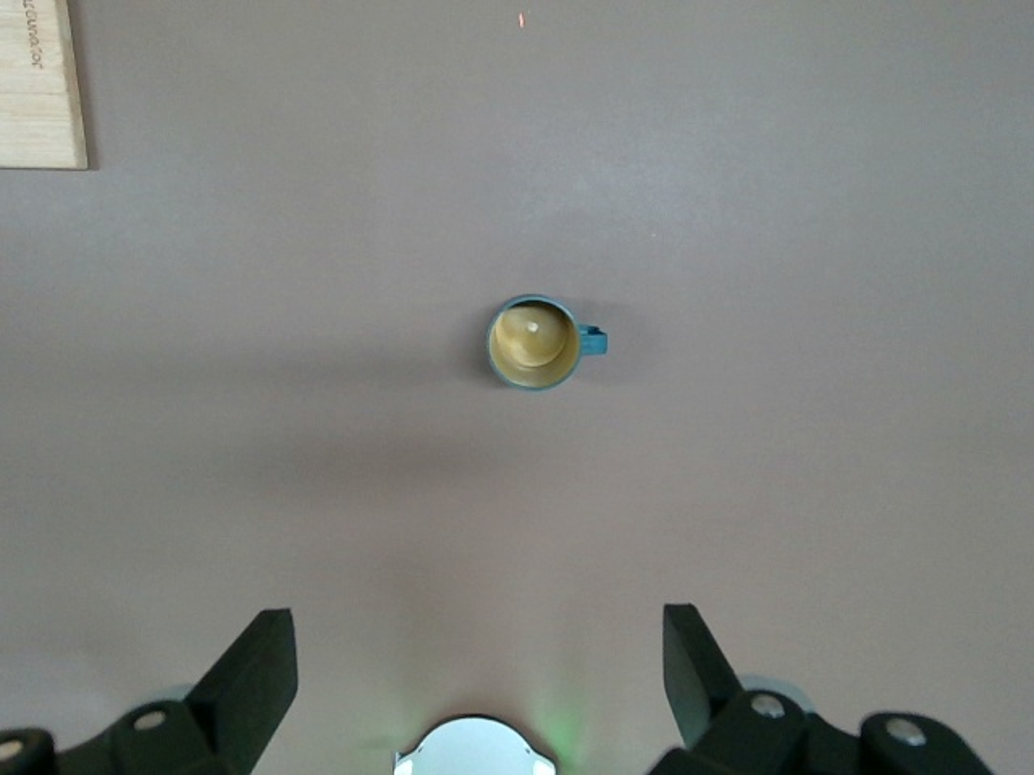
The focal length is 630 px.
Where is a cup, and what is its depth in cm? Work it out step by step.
Location: (537, 339)
Opposite edges: (494, 316), (574, 371)
Span in the image = √((574 - 494)² + (371 - 316)²) = 97 px
Physical span ≈ 9.4 cm
Distance from the camera = focal length · physical span / span in the image = 630 · 9.4 / 97 = 61.1 cm
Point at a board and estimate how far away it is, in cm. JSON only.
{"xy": [41, 112], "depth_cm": 57.4}
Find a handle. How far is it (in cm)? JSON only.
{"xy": [593, 339], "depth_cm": 58.7}
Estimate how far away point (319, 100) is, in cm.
57.7
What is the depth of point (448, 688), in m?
0.710
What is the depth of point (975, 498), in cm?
65.1
